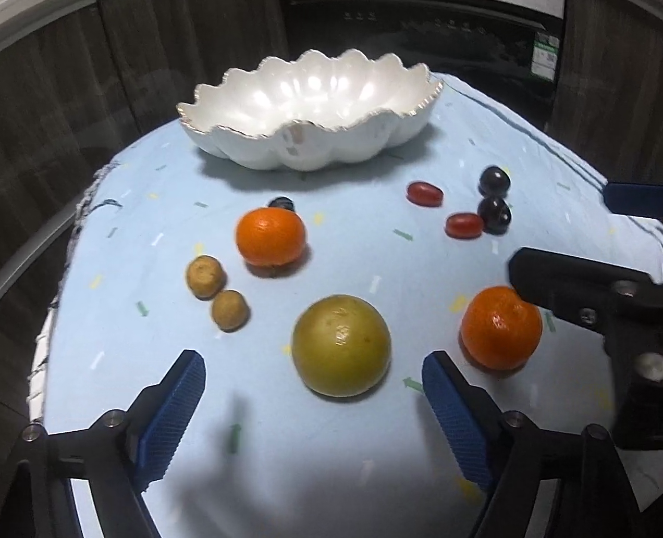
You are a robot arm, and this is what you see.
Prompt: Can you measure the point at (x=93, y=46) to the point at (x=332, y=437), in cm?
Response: 60.7 cm.

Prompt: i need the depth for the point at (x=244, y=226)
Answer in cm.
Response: 19.0 cm.

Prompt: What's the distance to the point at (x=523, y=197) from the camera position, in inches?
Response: 9.7 in.

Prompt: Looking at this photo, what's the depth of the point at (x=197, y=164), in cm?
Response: 32.2 cm.

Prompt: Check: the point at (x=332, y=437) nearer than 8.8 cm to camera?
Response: No.

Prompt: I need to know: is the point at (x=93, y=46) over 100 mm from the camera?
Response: Yes.

